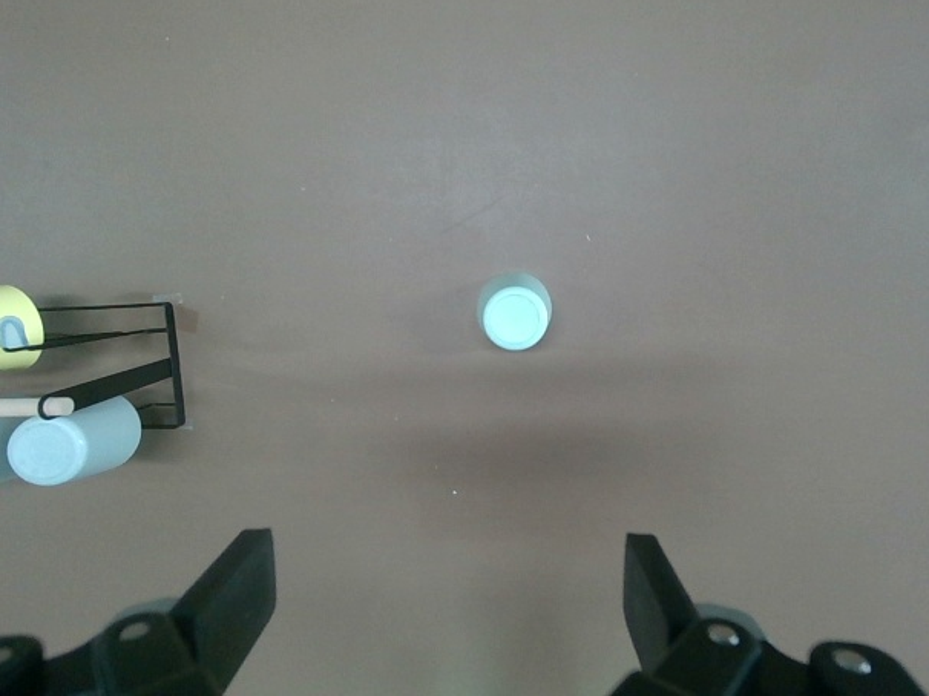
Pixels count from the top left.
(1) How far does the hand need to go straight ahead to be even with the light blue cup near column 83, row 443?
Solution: 304 mm in the pointing direction.
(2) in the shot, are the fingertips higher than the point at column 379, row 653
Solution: Yes.
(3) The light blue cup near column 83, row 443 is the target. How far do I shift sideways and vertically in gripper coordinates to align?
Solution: It's 315 mm left and 66 mm down.
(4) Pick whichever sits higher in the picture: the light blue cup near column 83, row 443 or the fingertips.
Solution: The light blue cup near column 83, row 443 is higher in the picture.
